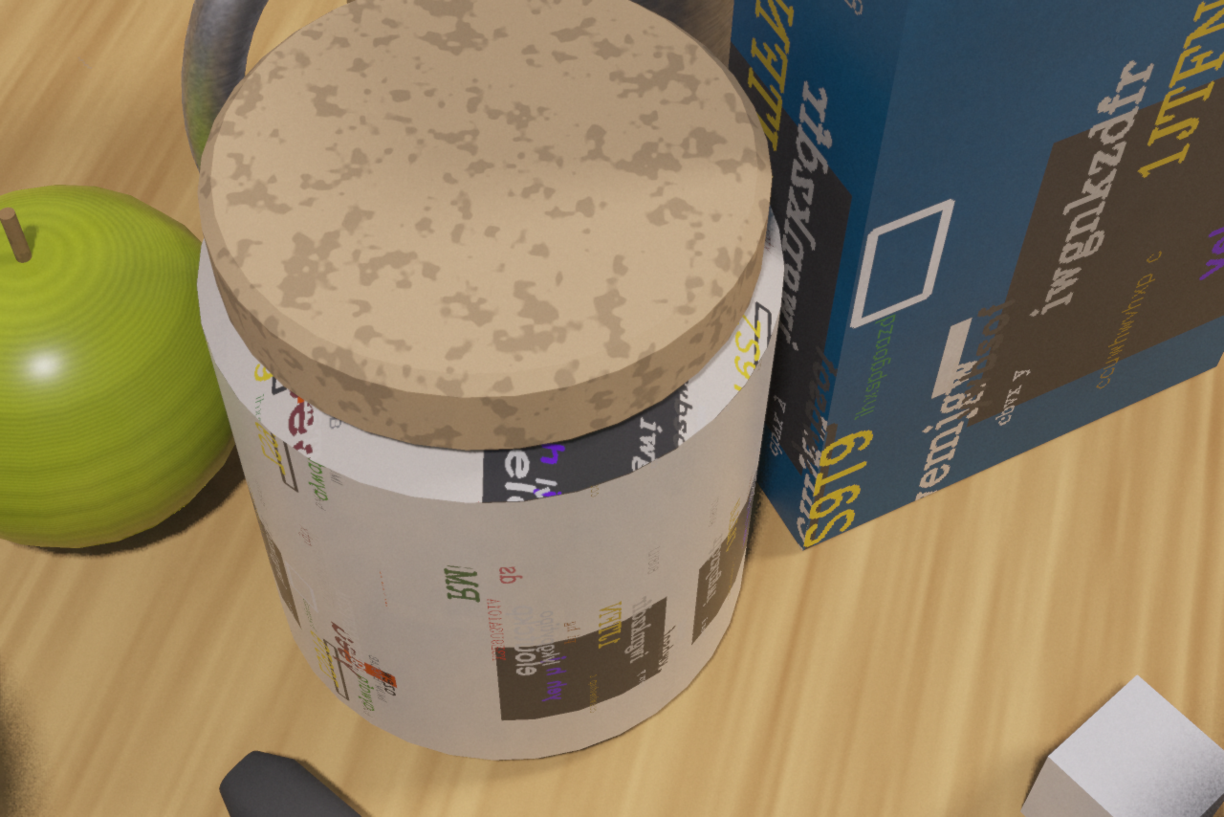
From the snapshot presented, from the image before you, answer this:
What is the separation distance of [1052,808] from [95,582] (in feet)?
0.544

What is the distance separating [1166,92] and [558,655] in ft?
0.392

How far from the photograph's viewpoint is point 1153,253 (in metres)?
0.289

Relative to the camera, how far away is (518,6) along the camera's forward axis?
24.5cm

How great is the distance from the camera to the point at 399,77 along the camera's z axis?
0.236 m

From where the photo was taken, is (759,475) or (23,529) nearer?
(23,529)

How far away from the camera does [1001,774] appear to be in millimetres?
290

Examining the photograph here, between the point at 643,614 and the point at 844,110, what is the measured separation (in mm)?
78

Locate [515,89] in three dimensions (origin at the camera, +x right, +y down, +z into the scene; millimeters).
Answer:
(-13, -43, 235)

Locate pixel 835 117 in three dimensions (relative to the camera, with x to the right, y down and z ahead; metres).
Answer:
(0.030, -0.039, 0.239)

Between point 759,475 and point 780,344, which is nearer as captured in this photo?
point 780,344

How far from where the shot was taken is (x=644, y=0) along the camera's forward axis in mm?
276

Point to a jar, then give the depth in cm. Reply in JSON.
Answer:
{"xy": [495, 356], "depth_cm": 20.9}

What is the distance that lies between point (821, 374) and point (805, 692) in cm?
5.8

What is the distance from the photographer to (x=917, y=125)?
9.06 inches

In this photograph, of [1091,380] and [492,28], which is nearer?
[492,28]

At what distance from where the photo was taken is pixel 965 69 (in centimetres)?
22.6

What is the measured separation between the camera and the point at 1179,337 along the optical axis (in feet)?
1.048
